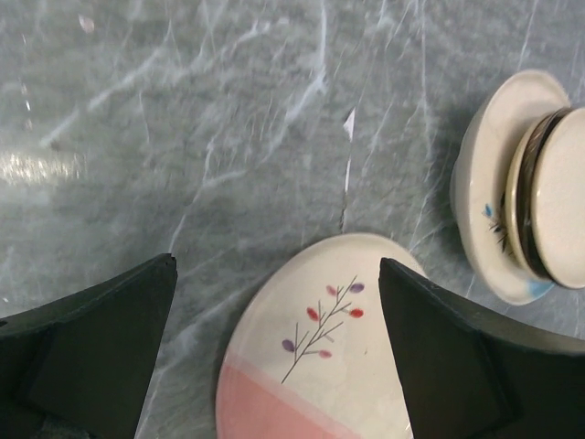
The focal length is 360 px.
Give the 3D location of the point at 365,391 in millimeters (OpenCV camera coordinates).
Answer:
(60, 137, 287)

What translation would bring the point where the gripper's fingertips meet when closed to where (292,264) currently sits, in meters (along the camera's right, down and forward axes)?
(0.006, 0.011, 0.094)

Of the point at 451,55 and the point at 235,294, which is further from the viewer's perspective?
the point at 451,55

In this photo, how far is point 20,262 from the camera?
0.566ft

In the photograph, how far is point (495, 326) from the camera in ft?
0.256

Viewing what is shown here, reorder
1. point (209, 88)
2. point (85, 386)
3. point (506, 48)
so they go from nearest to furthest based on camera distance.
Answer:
point (85, 386), point (209, 88), point (506, 48)

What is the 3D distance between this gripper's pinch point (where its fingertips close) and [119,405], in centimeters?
7.4

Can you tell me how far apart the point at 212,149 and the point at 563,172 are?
288 mm

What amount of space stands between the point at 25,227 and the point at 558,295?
22.65 inches

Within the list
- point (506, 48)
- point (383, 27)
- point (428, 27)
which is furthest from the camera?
point (506, 48)

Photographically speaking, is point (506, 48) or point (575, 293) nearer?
point (506, 48)

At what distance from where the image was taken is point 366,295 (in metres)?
0.280

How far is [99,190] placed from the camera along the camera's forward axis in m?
0.188

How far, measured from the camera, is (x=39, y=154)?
17.4 centimetres

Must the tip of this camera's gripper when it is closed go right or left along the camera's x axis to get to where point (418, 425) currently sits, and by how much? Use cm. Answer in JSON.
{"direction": "right", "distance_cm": 4.3}

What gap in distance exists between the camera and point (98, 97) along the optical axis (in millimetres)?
186

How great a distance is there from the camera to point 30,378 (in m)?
0.067

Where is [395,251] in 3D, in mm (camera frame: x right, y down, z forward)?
(83, 24, 286)

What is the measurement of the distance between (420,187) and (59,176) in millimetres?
270

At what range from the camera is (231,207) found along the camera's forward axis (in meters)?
0.227

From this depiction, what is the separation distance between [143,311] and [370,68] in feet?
0.816

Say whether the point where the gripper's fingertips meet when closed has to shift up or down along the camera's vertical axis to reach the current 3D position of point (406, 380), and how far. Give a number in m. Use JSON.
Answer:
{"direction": "down", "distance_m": 0.033}

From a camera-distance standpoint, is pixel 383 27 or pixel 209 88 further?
pixel 383 27

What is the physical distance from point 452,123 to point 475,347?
31.1cm

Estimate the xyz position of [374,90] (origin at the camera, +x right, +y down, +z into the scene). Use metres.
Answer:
(0.066, -0.105, 0.283)

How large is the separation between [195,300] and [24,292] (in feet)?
0.283

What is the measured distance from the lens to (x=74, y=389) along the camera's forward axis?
8.0 centimetres
